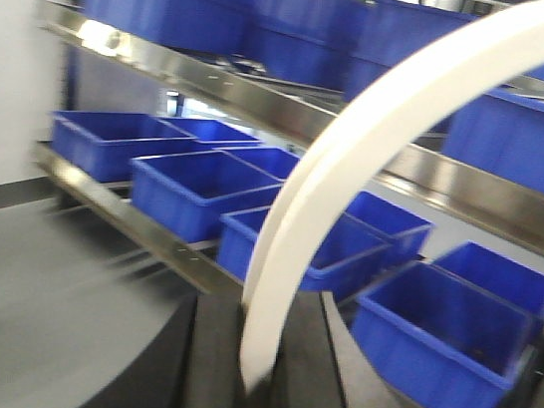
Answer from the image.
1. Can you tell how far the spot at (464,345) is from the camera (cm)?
148.7 cm
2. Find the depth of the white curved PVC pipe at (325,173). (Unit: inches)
3.4 in
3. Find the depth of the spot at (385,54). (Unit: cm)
149.5 cm
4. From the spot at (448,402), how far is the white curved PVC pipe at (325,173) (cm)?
120.9 cm
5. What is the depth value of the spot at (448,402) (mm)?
1143 mm
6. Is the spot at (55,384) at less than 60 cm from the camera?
no
